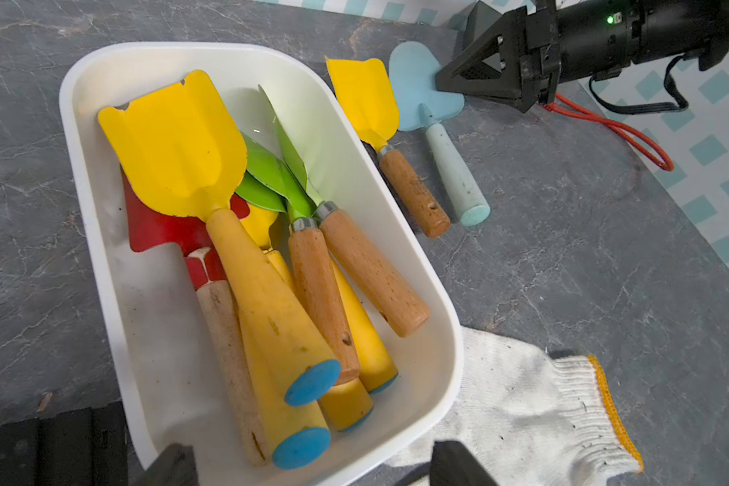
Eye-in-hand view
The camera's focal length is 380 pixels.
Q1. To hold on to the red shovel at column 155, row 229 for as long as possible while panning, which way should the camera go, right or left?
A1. left

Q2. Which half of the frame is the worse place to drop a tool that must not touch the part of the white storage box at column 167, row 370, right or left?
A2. left

